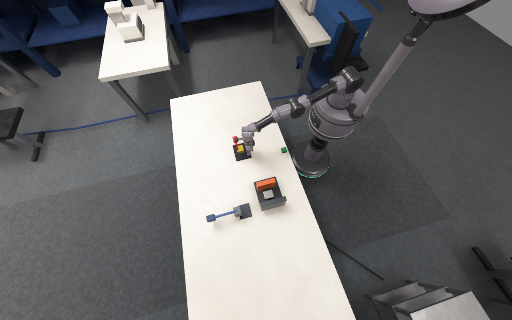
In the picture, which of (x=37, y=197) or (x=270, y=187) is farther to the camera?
(x=37, y=197)

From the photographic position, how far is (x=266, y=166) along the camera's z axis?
1.348 metres

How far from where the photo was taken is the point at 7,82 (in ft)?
9.562

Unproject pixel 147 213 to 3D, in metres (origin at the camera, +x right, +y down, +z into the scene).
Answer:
(-1.172, 0.578, 1.975)

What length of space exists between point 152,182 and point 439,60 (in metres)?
4.679

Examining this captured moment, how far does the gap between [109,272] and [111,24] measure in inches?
108.74

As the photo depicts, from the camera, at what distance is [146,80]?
9.461ft

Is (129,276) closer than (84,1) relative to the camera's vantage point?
Yes

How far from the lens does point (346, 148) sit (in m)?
2.286

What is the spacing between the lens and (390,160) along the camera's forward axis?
2204 millimetres

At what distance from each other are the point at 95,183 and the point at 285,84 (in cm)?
281.2

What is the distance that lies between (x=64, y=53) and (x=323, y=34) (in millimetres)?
4313

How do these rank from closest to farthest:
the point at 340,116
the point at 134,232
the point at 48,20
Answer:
1. the point at 340,116
2. the point at 134,232
3. the point at 48,20

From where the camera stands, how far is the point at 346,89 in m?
1.036

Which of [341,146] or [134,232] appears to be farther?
[341,146]

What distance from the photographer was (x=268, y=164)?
1.355m

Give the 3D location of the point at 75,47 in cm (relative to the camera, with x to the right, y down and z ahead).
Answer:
(-324.5, -202.3, 328.6)

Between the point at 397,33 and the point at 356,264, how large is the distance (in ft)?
13.080

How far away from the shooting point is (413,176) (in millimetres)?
2111

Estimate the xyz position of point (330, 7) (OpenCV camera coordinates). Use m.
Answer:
(0.804, -1.646, 1.972)

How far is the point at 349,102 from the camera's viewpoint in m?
1.145

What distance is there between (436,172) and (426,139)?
1.501 ft

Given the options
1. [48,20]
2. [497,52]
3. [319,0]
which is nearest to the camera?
[319,0]
